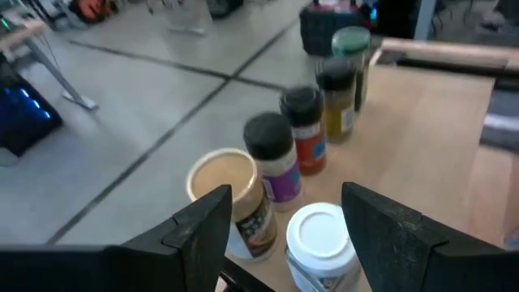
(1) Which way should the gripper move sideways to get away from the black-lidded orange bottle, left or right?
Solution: left
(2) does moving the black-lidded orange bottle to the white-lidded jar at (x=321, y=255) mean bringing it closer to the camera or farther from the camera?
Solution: closer
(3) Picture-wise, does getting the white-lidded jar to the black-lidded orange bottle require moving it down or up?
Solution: up
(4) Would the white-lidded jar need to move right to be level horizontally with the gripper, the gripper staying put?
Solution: no
